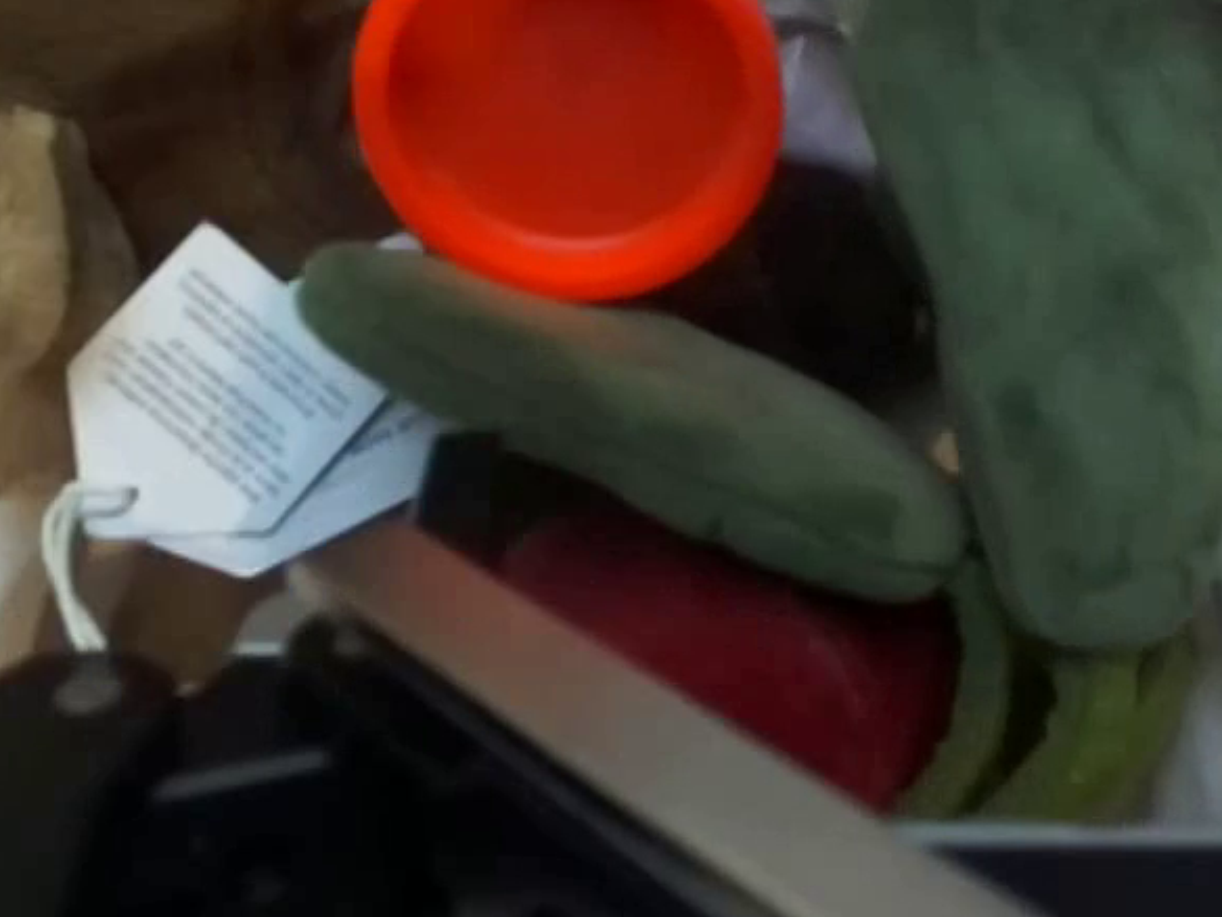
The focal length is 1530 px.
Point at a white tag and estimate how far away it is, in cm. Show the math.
Pixel: (218, 405)
Endpoints: (102, 329), (289, 503)
Size in pixels = √((289 − 102)² + (503 − 329)²) = 255 px
True size ≈ 3.2 cm
Distance = focal length × true size / size in pixels = 1530 × 3.2 / 255 = 19.2 cm
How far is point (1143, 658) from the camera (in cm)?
16.9
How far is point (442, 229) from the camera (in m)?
0.182
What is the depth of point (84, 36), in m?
0.189
